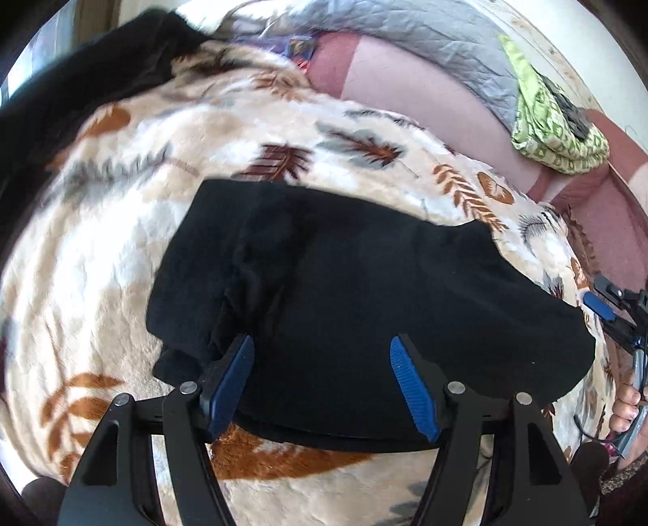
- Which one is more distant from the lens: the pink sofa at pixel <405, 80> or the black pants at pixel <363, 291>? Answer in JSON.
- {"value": "pink sofa"}
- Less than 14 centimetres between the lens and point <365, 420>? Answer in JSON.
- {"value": true}
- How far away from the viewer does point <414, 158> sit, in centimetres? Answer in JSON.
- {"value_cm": 33.3}
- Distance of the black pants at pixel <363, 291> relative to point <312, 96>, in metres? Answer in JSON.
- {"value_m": 0.420}
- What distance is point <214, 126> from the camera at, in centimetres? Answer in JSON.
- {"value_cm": 20.9}
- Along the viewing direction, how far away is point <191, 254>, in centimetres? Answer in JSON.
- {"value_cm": 11.2}
